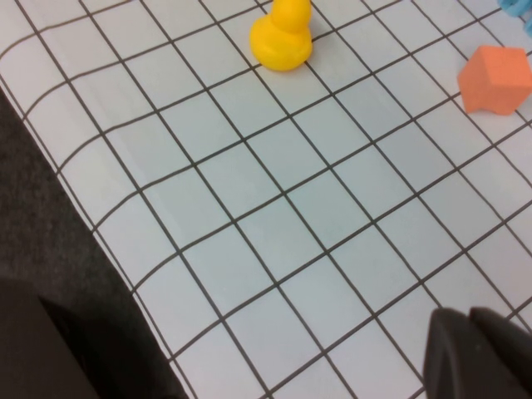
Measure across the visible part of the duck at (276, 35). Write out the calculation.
True size ≈ 4.5 cm
Opposite edges: (249, 35), (311, 35)
Apparent size = 311 − 249 = 62 px
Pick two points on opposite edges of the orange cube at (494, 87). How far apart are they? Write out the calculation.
True size ≈ 4.8 cm
Opposite edges: (494, 46), (494, 112)
Apparent size = 112 − 46 = 66 px
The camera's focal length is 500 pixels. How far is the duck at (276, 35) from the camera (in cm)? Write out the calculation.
Depth = focal length × true size / apparent size = 500 × 4.5 / 62 = 36.3 cm
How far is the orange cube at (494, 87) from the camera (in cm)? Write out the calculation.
Depth = focal length × true size / apparent size = 500 × 4.8 / 66 = 36.4 cm
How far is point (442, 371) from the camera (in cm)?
10.1
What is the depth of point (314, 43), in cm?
39.0
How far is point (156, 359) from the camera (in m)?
1.11
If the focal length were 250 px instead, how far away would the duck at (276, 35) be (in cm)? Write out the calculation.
Depth = focal length × true size / apparent size = 250 × 4.5 / 62 = 18.1 cm
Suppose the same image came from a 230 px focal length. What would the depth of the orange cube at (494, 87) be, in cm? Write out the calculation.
Depth = focal length × true size / apparent size = 230 × 4.8 / 66 = 16.7 cm
